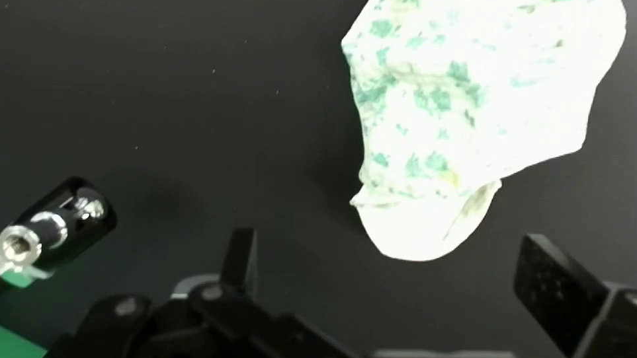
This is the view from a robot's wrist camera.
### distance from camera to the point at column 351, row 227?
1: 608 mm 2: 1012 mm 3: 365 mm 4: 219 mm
3

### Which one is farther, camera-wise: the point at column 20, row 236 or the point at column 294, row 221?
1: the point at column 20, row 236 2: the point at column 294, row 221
2

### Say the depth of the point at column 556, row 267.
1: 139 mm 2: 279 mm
1

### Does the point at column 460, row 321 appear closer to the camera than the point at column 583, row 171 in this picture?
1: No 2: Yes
1

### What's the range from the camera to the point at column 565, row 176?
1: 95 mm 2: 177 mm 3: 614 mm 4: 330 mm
4

